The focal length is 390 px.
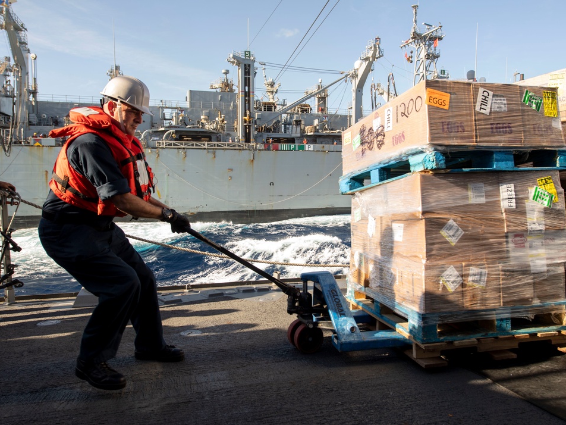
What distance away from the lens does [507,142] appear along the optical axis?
9.62ft

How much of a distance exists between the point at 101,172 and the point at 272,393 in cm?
169

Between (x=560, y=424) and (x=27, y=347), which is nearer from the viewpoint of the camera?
(x=560, y=424)

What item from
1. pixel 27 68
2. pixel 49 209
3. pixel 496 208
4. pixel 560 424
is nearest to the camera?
pixel 560 424

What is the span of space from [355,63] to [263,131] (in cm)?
829

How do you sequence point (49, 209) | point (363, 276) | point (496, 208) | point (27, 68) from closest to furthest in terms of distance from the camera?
point (49, 209) → point (496, 208) → point (363, 276) → point (27, 68)

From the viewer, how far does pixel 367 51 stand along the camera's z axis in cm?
2707

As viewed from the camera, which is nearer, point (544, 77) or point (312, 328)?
point (312, 328)

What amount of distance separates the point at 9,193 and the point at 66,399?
266 centimetres

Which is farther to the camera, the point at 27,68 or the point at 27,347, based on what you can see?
the point at 27,68

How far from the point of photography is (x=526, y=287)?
2903 mm

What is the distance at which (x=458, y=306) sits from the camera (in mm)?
2779

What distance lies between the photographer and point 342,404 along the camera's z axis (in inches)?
89.1

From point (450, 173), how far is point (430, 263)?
2.20ft

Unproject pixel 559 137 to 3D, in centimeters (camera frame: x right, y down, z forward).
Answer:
(223, -60, 309)

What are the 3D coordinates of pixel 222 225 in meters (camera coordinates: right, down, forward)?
(-3.74, 0.82, 23.76)

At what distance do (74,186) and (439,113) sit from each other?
2513 mm

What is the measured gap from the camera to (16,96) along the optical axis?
879 inches

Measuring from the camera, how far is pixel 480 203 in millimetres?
2848

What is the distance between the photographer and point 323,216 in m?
26.3

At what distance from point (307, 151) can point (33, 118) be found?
19.9 metres

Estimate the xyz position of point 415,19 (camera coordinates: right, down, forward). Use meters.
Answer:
(9.30, -13.52, 27.02)

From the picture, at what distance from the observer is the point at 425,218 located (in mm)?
2723
